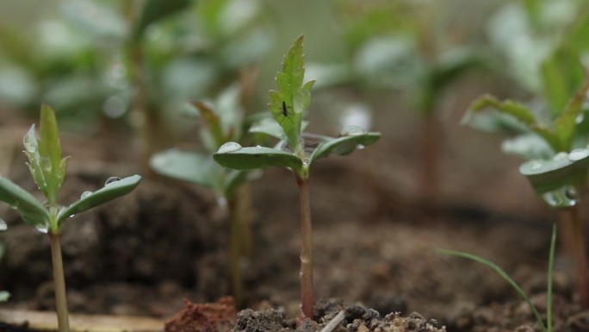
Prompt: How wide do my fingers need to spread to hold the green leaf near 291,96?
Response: 0.3 inches

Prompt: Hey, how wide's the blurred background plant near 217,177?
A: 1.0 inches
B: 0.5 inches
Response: A

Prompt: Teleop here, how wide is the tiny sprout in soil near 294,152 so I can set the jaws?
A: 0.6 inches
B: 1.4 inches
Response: B

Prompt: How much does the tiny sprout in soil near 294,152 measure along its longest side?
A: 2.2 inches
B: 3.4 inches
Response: A

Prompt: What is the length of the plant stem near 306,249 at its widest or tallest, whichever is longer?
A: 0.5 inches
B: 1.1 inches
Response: B

